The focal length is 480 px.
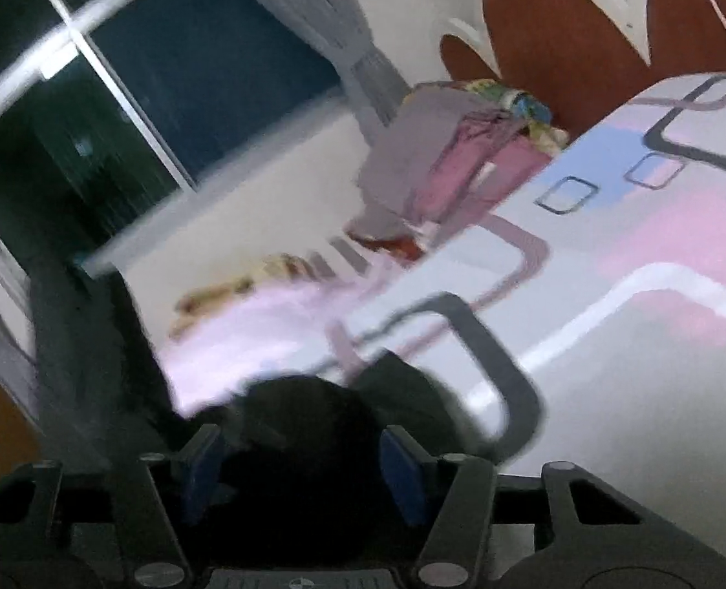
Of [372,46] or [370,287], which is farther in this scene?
[372,46]

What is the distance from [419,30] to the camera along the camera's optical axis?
5.602ft

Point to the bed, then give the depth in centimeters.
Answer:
(658, 326), 32.2 centimeters

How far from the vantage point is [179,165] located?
1731 millimetres

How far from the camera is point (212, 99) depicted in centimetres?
169.8

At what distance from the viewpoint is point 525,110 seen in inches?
50.46

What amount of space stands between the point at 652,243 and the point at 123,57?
6.218 feet

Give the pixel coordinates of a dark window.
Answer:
[121, 100]

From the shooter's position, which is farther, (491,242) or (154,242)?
(154,242)

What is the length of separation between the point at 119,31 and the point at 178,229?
87.1 centimetres

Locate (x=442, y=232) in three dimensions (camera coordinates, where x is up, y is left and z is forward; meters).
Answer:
(0.168, -0.215, 1.280)

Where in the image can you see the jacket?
[302,423]

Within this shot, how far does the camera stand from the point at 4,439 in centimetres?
166.6

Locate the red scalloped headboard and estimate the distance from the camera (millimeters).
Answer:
(561, 22), 1003 millimeters

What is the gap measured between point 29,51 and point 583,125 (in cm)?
204.9

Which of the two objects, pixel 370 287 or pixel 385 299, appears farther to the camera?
pixel 370 287

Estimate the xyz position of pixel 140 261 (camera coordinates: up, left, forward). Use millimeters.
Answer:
(141, 875, 1761)

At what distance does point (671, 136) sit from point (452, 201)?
79.9cm

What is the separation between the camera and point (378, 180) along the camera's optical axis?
1590 mm

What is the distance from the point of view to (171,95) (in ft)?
5.434

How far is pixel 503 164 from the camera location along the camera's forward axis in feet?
4.144
